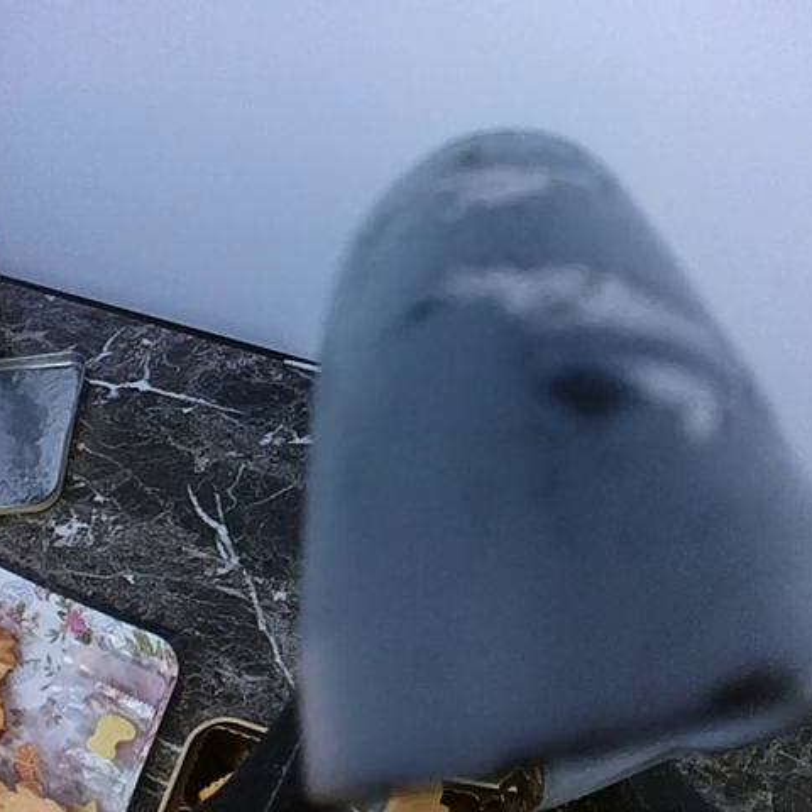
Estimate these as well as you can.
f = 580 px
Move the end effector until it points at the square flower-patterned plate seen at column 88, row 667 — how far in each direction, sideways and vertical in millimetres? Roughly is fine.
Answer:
205 millimeters left, 154 millimeters down
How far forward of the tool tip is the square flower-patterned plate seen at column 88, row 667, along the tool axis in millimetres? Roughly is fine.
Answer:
106 millimeters
